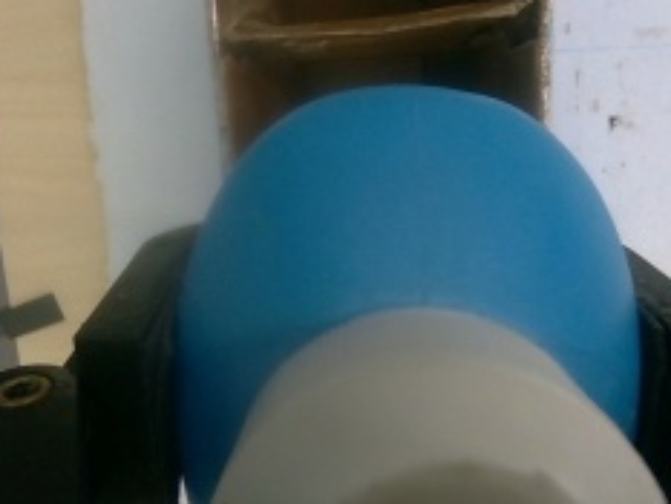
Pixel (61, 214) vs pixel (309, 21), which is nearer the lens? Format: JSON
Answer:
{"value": "pixel (309, 21)"}
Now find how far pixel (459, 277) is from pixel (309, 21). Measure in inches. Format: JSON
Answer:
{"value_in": 11.8}
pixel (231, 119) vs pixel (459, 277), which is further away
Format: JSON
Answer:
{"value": "pixel (231, 119)"}
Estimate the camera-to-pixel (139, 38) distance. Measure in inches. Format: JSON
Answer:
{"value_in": 14.3}
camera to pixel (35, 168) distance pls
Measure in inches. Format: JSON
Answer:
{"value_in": 15.7}
